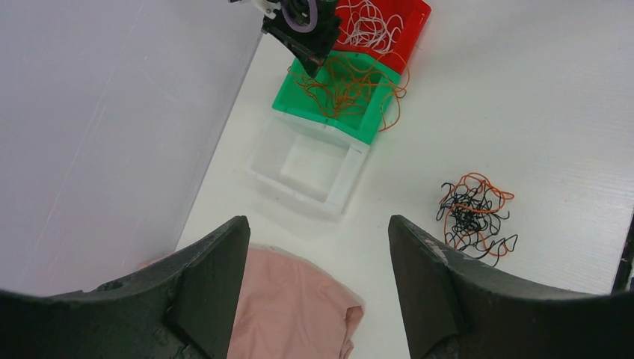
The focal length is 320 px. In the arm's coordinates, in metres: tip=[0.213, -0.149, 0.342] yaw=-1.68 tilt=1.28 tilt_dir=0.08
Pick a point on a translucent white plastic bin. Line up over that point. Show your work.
Translucent white plastic bin: at (306, 161)
Spot straight below the gripper: (458, 265)
Error right in the picture ~ -0.231 m
Error up in the picture ~ 0.196 m
Picture right, in the arm's axes = (cos(yaw), sin(yaw)) = (cos(-1.68), sin(-1.68)) = (-0.109, -0.994)
Picture up, in the arm's axes = (-sin(yaw), cos(yaw)) = (0.994, -0.109)
Move = error right * picture right + error up * picture up = -0.231 * (-0.109, -0.994) + 0.196 * (0.994, -0.109) = (0.220, 0.208) m
New position = tip + move = (0.213, -0.149) + (0.220, 0.208) = (0.433, 0.059) m
Distance to move = sqrt(0.220**2 + 0.208**2) = 0.303 m
Already lined up (within 0.02 m)? 0.303 >= 0.02, so no
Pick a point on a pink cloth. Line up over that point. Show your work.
Pink cloth: at (300, 313)
Spot straight below the gripper: (458, 265)
Error right in the picture ~ -0.233 m
Error up in the picture ~ -0.060 m
Picture right, in the arm's axes = (cos(yaw), sin(yaw)) = (cos(-1.68), sin(-1.68)) = (-0.109, -0.994)
Picture up, in the arm's axes = (-sin(yaw), cos(yaw)) = (0.994, -0.109)
Move = error right * picture right + error up * picture up = -0.233 * (-0.109, -0.994) + (-0.060) * (0.994, -0.109) = (-0.034, 0.238) m
New position = tip + move = (0.213, -0.149) + (-0.034, 0.238) = (0.179, 0.089) m
Distance to move = sqrt((-0.034)**2 + 0.238**2) = 0.240 m
Already lined up (within 0.02 m)? 0.240 >= 0.02, so no
